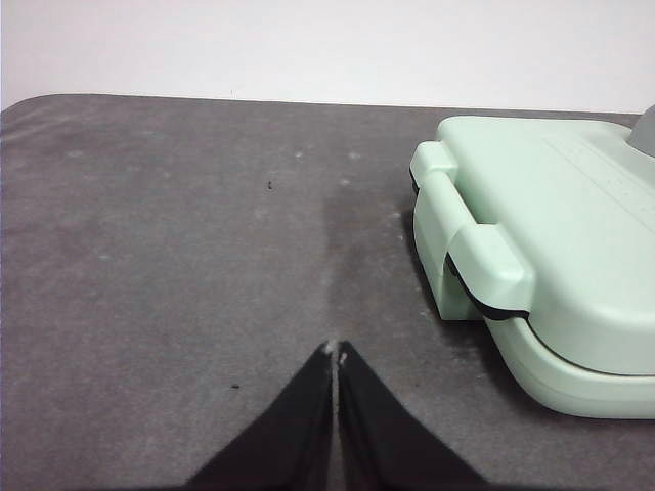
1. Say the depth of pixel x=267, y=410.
~0.087 m
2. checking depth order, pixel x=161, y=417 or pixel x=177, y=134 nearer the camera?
pixel x=161, y=417
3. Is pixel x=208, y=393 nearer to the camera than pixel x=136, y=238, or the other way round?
pixel x=208, y=393
